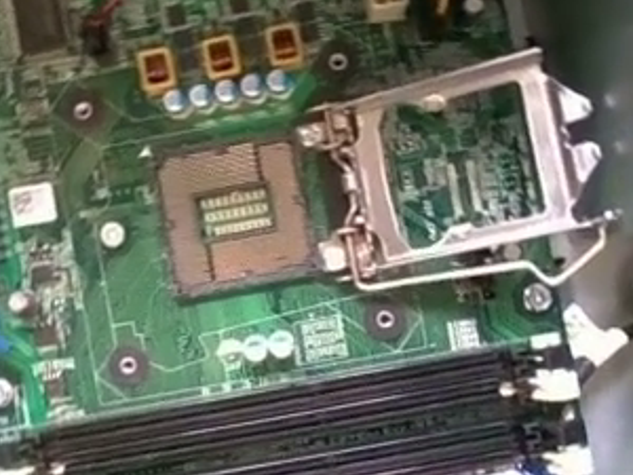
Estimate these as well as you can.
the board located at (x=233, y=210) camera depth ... 240 millimetres
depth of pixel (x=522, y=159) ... 246 millimetres
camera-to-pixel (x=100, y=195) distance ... 240 millimetres
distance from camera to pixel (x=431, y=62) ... 247 millimetres
